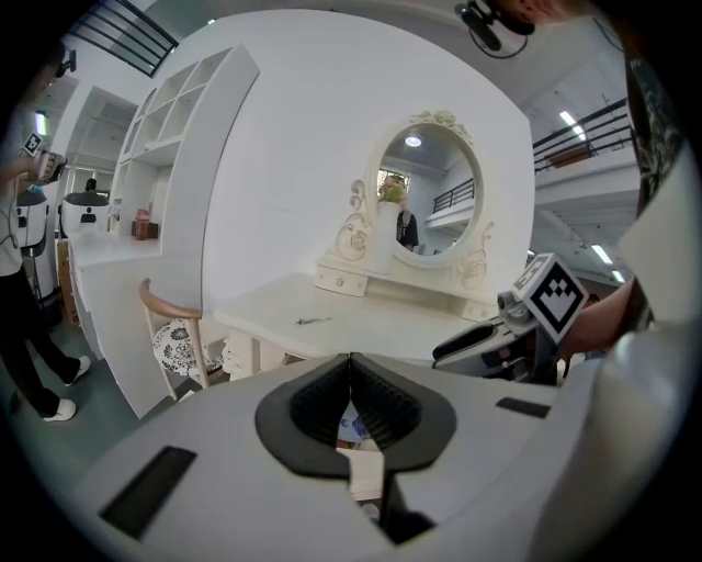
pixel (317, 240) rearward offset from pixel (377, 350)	0.385 meters
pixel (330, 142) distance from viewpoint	0.581 meters
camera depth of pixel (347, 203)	0.622 meters
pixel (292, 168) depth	0.616 meters
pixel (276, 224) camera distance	0.664 meters
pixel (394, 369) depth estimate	0.085 meters
